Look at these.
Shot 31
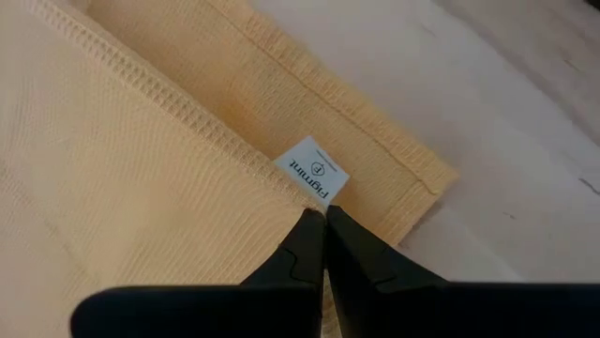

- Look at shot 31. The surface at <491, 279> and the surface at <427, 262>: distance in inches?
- 1.1 inches
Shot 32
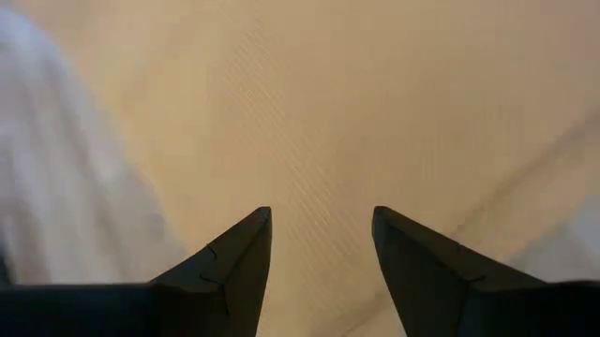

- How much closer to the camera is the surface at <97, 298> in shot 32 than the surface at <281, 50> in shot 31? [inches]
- 4.9 inches
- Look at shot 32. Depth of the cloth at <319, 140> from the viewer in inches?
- 6.4 inches
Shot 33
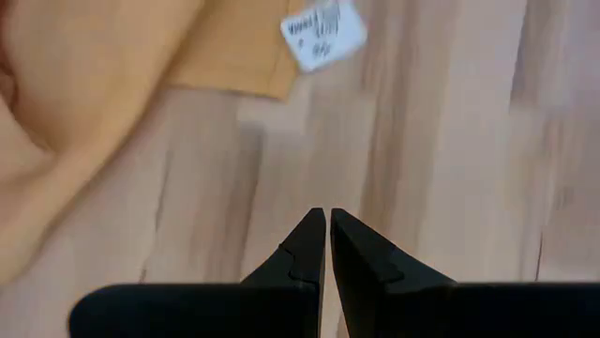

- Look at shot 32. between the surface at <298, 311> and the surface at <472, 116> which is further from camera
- the surface at <298, 311>
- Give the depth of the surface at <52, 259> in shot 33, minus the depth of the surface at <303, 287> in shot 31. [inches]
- 6.1 inches
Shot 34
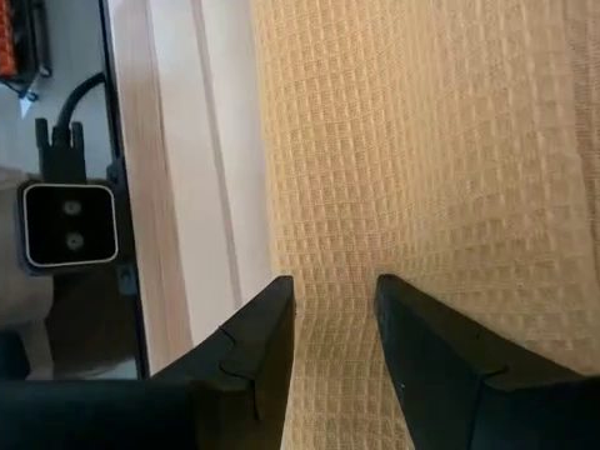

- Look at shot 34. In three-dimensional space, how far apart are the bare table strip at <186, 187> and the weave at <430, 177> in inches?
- 4.8 inches
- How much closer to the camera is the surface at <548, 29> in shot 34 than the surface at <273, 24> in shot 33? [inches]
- 4.1 inches
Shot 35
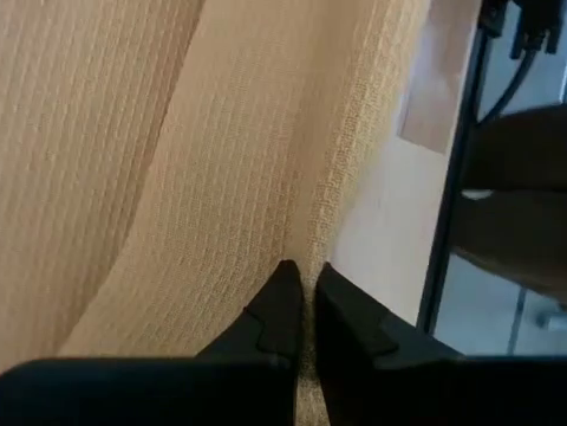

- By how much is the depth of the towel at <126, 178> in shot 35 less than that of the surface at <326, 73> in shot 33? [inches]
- 2.0 inches
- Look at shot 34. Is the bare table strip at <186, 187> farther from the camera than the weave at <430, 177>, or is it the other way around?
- the bare table strip
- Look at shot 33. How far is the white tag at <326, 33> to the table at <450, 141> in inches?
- 4.2 inches
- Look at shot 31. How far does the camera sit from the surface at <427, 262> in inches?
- 5.6 inches
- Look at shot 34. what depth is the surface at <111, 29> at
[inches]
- 9.7 inches
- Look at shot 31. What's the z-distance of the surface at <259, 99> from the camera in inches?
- 6.2 inches
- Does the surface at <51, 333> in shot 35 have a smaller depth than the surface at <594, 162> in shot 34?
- nope
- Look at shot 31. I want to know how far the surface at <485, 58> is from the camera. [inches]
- 5.4 inches
